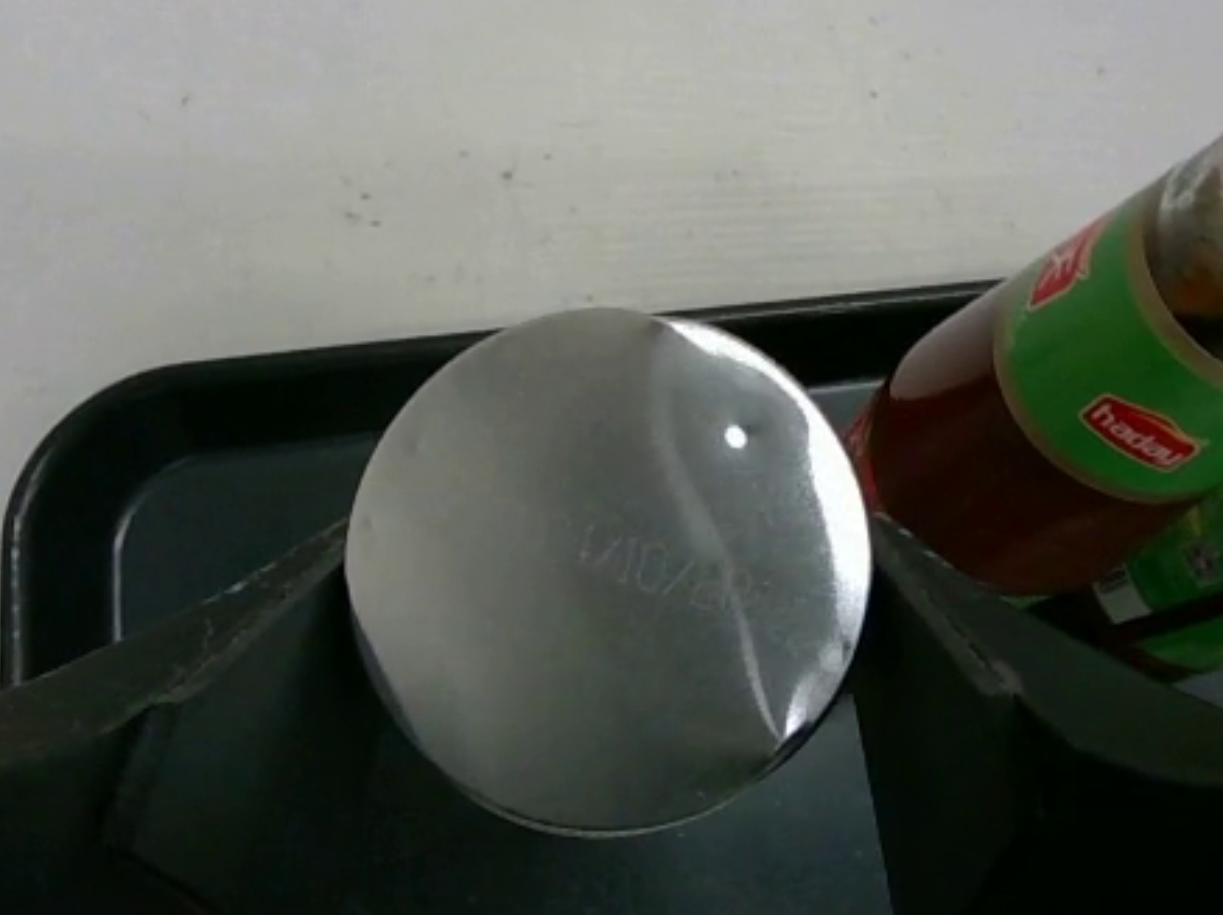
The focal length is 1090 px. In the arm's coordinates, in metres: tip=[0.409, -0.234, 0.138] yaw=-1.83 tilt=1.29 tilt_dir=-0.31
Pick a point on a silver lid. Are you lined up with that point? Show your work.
Silver lid: at (589, 474)
Going straight down, the gripper lands at: (619, 540)
Offset right in the image ≈ -0.007 m
Offset up in the image ≈ -0.003 m
Image right, in the arm's axes = (cos(yaw), sin(yaw)) = (cos(-1.83), sin(-1.83)) = (-0.256, -0.967)
Image up, in the arm's axes = (-sin(yaw), cos(yaw)) = (0.967, -0.256)
Move = offset right × image right + offset up × image up = -0.007 × (-0.256, -0.967) + (-0.003) × (0.967, -0.256) = (-0.001, 0.008) m
Target = tip + move = (0.409, -0.234) + (-0.001, 0.008) = (0.408, -0.226) m
Length of the move = √((-0.001)² + 0.008²) = 0.008 m
Lined up (within 0.02 m)? 0.008 < 0.02, so yes
